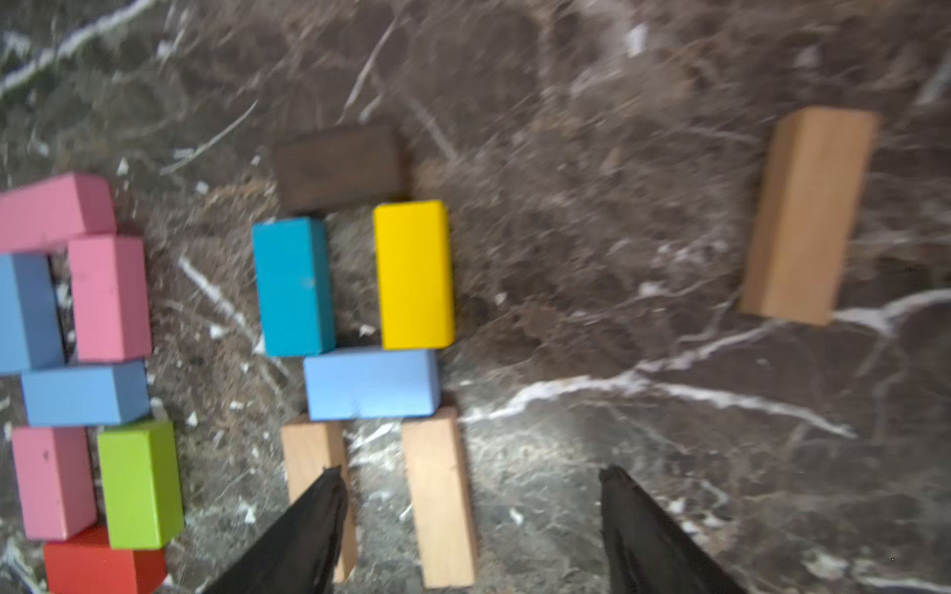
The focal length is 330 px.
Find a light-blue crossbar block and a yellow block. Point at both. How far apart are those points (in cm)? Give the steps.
Light-blue crossbar block: at (364, 382), depth ≈ 15.5 cm
Yellow block: at (414, 267), depth ≈ 14.7 cm
Gap in the image plane ≈ 5.5 cm
Depth gap = 15.5 − 14.7 = 0.8 cm
Straight-line distance = √(gap in the image plane² + depth gap²) = √(5.5² + 0.8²) = 5.6 cm
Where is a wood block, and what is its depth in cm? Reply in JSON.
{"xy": [820, 147], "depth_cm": 12.5}
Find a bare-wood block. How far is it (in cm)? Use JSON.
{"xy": [315, 450], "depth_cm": 16.2}
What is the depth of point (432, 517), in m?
0.155
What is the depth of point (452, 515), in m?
0.153
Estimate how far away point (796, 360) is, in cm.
14.3
